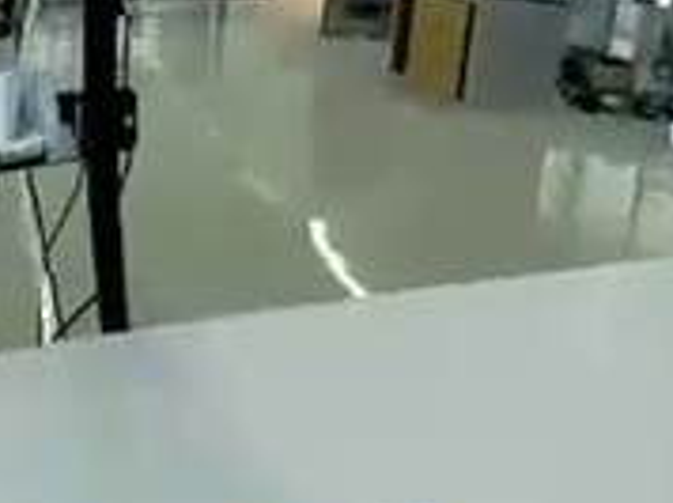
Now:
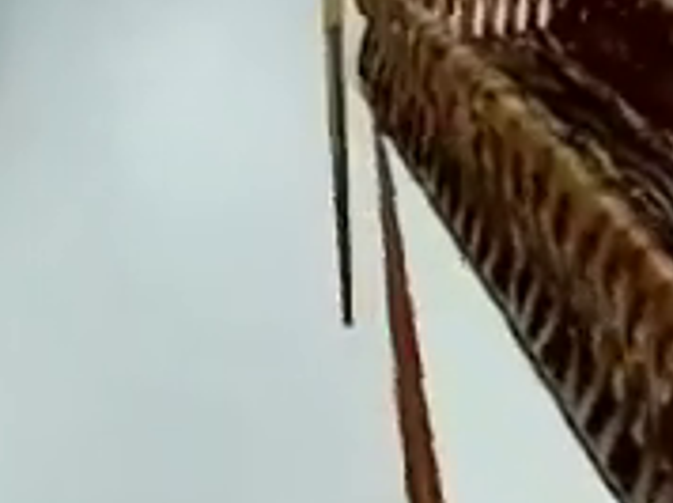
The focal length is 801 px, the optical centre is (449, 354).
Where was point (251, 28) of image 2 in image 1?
out of view
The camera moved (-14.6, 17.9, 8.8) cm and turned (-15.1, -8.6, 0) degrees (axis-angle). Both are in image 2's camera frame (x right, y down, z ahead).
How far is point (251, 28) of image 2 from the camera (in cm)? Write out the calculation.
Same point in image 1: out of view, so can't triangulate
Estimated depth ≈ 32.1 cm
